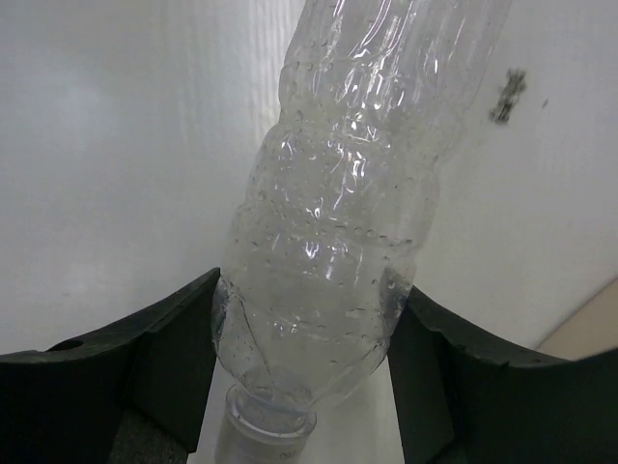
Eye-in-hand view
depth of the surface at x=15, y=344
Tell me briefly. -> It's about 18.2 cm away.
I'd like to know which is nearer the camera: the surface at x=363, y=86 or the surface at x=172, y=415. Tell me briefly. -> The surface at x=172, y=415 is closest.
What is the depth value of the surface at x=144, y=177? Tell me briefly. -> About 18.2 cm.
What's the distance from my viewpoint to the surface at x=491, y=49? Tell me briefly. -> Somewhere near 19.7 cm.
